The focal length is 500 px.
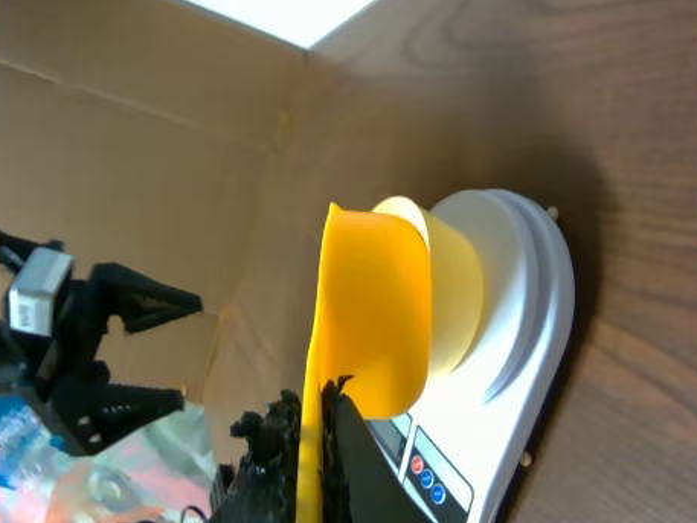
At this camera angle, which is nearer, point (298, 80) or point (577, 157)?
point (577, 157)

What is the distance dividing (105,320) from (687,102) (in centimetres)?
39.5

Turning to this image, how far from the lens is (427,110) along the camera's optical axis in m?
0.483

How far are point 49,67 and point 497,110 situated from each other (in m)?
0.864

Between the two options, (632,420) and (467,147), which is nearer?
(632,420)

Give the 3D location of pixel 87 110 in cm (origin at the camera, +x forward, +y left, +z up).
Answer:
(90.1, 50.2, 29.1)

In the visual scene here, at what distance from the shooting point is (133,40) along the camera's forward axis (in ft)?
2.968

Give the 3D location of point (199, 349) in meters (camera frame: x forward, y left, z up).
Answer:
(1.072, 0.333, -0.196)

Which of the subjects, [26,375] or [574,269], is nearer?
[574,269]

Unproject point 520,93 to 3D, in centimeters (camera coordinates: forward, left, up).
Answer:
(36.5, -12.2, 12.0)

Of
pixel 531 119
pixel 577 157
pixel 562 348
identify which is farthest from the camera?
pixel 531 119

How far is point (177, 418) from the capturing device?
110.4cm

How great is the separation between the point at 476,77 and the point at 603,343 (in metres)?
0.254

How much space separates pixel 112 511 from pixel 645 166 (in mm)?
1254

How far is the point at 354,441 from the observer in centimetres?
7.4

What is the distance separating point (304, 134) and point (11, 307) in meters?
0.639

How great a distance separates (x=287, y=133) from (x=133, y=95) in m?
0.309

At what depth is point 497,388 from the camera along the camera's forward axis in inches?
10.68

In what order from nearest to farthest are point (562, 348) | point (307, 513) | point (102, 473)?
point (307, 513) → point (562, 348) → point (102, 473)

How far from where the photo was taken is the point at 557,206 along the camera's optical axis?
30.7 cm

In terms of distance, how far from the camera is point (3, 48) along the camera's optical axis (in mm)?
838

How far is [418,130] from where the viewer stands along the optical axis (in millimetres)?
489

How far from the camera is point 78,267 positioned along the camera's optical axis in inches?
37.51
